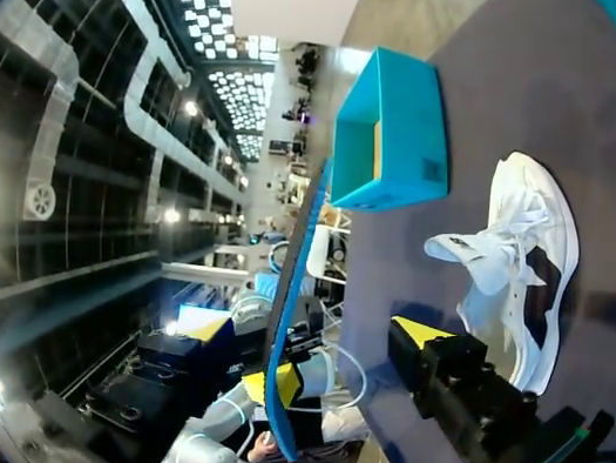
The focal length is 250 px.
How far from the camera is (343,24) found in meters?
3.835

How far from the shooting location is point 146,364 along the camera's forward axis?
0.203 feet

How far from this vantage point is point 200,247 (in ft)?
23.787

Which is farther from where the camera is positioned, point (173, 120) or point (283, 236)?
point (173, 120)

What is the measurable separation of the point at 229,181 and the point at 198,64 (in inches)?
161.76

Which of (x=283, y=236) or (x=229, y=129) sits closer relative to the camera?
(x=283, y=236)

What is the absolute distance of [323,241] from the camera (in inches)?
75.45

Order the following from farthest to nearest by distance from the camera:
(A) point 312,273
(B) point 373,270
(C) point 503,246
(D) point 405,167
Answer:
(A) point 312,273 → (B) point 373,270 → (D) point 405,167 → (C) point 503,246

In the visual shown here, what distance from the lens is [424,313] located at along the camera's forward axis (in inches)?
16.93

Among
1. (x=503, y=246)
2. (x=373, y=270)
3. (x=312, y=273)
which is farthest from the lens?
(x=312, y=273)

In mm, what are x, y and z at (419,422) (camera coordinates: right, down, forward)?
(220, 383, 347)

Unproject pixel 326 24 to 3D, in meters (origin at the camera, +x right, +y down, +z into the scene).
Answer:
(0.369, -4.408, 3.886)

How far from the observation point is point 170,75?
15.962ft

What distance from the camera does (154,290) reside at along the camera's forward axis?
576.5cm

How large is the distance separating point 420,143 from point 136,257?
6673mm

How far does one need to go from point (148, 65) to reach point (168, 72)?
3.187 ft

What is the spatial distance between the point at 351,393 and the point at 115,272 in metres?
5.902

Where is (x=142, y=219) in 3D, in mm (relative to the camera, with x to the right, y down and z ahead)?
(-4253, -309, 5327)

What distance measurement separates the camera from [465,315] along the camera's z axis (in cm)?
20.0

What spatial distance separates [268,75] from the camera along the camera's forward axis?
636.6 centimetres

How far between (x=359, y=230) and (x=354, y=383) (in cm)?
54.4

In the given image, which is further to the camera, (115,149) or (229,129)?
(229,129)

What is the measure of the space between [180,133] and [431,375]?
25.763 ft
